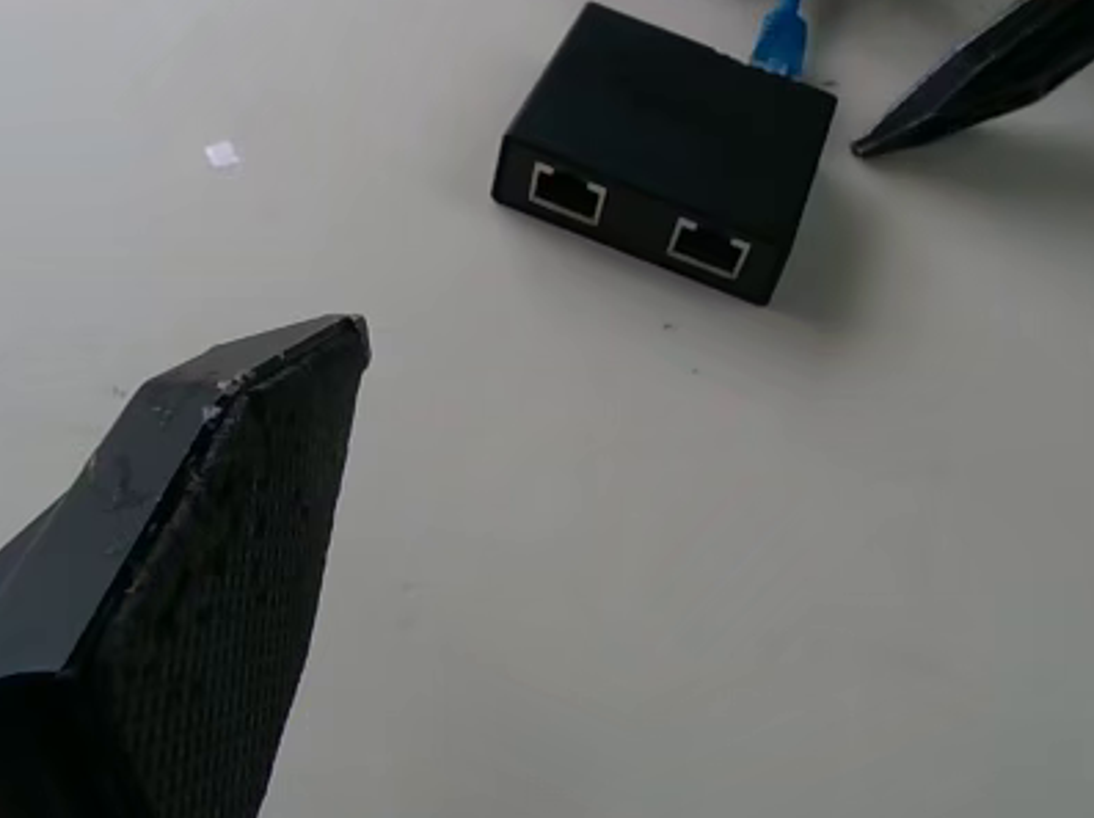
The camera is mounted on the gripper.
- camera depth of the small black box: 21.2 cm
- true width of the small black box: 5.7 cm
